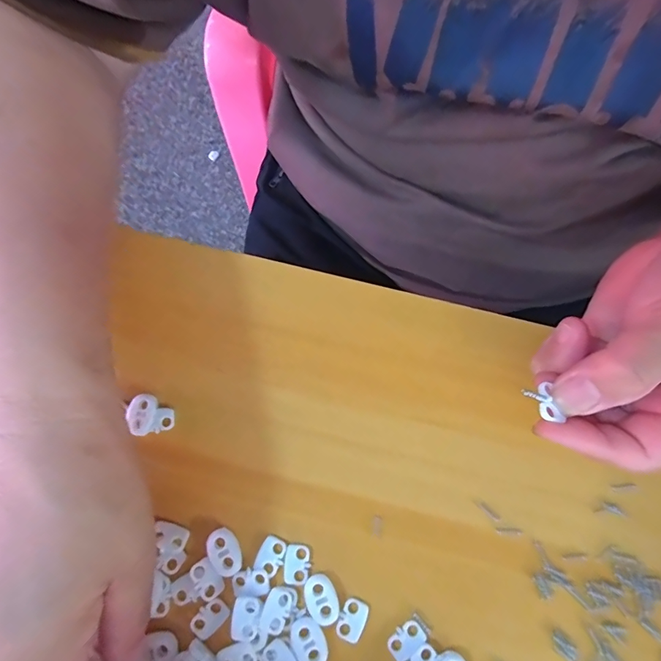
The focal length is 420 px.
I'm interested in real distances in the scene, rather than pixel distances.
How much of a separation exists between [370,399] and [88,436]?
0.139 metres

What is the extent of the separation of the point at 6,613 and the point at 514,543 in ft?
0.703

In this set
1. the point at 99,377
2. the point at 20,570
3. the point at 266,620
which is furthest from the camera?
the point at 266,620

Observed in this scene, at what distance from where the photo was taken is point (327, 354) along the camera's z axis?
0.800ft

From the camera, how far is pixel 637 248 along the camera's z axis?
0.213 meters

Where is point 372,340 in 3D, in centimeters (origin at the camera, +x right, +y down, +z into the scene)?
(2.5, 0.6, 24.5)

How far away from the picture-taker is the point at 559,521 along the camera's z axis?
21.5 cm

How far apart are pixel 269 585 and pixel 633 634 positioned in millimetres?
178

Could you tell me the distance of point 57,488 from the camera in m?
0.151

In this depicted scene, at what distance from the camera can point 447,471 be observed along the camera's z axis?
0.730 ft

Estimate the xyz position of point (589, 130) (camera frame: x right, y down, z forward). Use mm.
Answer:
(136, -105, 219)

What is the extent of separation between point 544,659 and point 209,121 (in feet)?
3.307

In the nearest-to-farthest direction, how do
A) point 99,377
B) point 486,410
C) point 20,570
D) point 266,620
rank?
point 20,570
point 99,377
point 266,620
point 486,410

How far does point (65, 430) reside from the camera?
0.156 m

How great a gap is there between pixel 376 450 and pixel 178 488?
0.107 metres

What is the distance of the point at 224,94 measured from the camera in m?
0.389

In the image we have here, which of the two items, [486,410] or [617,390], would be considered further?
[486,410]

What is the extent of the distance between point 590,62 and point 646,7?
0.077 feet

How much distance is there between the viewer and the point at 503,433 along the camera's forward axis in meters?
0.226

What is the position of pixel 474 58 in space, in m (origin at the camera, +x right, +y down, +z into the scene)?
(0.066, -0.125, 0.191)

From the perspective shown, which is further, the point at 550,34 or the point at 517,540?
the point at 517,540

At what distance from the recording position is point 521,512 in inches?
8.53

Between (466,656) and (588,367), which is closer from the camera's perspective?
(588,367)
